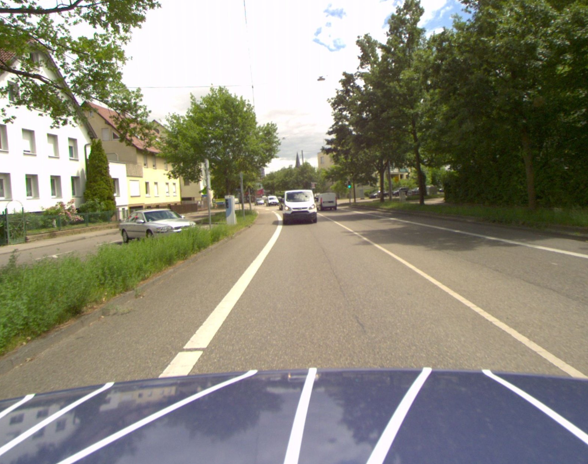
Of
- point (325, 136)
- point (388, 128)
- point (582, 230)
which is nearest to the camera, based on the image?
point (582, 230)

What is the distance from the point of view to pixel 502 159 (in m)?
19.4

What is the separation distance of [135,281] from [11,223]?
17457 mm

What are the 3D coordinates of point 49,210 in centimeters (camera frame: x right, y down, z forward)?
(-1570, -147, 2282)

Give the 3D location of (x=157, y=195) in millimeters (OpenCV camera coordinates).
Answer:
(-15310, -4271, 39163)

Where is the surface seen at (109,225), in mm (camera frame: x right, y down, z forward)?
(-13610, -565, 26194)

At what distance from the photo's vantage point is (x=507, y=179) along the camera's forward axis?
19111mm

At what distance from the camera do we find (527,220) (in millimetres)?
11678

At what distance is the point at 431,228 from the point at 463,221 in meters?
2.05

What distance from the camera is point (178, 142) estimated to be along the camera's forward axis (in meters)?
22.9

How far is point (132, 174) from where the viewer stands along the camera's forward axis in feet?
110

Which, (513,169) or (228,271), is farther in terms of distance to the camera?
(513,169)

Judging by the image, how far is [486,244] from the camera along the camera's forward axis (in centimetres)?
1003

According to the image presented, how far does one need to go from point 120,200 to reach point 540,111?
3152 centimetres

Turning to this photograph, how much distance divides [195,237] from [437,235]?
869cm

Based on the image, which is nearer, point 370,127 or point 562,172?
point 562,172

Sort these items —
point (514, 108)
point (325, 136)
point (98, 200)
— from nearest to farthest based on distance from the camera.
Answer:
point (514, 108) < point (98, 200) < point (325, 136)

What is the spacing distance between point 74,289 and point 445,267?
22.1ft

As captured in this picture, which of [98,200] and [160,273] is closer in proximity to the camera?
[160,273]

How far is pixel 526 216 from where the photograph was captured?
493 inches

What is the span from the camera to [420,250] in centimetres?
985

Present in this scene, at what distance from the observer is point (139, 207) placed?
35.2 m

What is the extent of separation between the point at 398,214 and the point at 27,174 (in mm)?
24620
